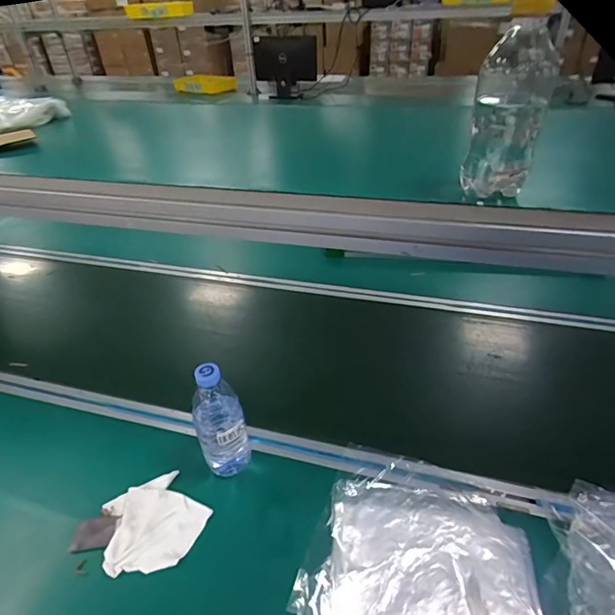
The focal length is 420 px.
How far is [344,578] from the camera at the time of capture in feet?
1.690

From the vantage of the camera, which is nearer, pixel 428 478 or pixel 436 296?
pixel 428 478

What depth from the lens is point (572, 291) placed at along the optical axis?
86.7 centimetres

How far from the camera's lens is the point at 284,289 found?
1052 mm

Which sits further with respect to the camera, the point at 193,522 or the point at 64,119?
the point at 64,119

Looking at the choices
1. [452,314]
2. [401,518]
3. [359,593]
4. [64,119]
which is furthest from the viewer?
[452,314]

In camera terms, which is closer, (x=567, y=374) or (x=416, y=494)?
(x=416, y=494)

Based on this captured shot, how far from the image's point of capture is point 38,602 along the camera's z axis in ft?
1.671

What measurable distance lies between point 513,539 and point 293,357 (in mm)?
618

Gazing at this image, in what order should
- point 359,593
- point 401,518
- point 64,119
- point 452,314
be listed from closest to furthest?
point 359,593 < point 401,518 < point 64,119 < point 452,314

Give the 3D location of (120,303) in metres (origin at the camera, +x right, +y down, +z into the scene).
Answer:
(-0.551, -0.013, 1.238)

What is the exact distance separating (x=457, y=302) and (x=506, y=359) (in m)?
0.216

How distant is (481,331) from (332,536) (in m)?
0.595

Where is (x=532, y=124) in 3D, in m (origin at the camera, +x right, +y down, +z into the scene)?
(0.185, -0.150, 0.346)

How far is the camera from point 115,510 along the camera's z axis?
59.9cm

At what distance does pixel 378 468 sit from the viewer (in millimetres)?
647

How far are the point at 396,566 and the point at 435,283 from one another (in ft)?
2.223

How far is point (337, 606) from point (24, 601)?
379mm

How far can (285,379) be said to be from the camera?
42.33 inches

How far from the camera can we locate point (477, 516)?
57.4 centimetres

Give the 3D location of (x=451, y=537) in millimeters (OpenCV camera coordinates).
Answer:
(189, 301, 552)

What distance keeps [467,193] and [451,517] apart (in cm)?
42.8

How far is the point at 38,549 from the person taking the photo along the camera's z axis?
56.3 cm
